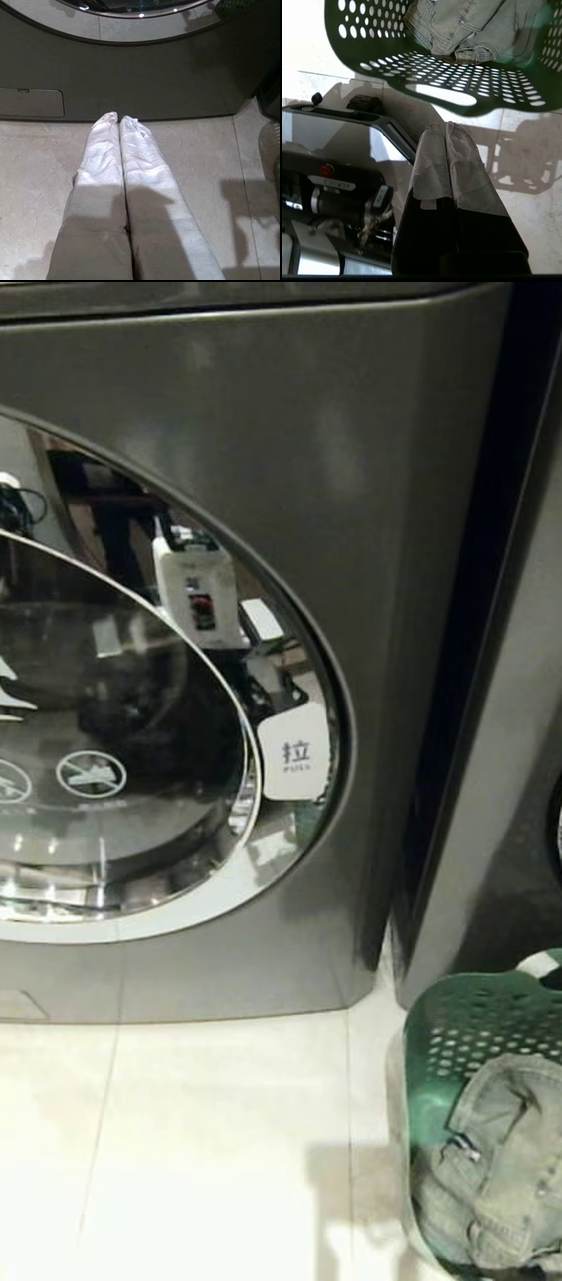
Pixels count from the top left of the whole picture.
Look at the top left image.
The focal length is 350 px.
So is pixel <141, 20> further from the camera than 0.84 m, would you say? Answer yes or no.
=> no
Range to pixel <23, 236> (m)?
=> around 0.744 m
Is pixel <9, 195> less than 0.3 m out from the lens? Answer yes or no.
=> no
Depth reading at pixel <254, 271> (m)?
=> around 0.782 m
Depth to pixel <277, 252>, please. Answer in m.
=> around 0.807 m
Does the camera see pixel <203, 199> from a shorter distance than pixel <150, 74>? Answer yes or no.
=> no
